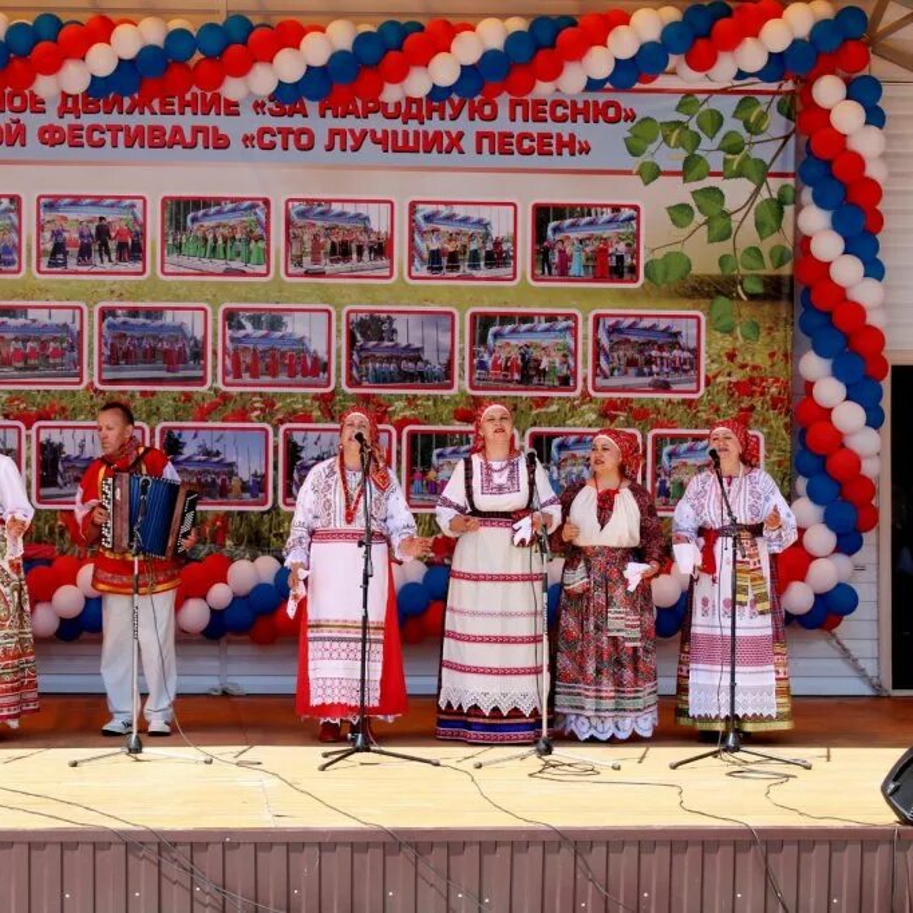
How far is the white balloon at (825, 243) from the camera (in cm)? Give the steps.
Edge pixels: (809, 245), (844, 245)
Real size ~ 18.4 cm
Size in the image = 844 - 809 = 35 px
Focal length ~ 1600 px
Depth = focal length * real size / size in the image = 1600 * 18.4 / 35 = 841.1 cm
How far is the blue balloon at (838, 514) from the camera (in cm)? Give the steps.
Edge pixels: (840, 498), (840, 534)
Real size ~ 19.2 cm
Size in the image = 534 - 498 = 36 px
Depth = focal length * real size / size in the image = 1600 * 19.2 / 36 = 853.3 cm
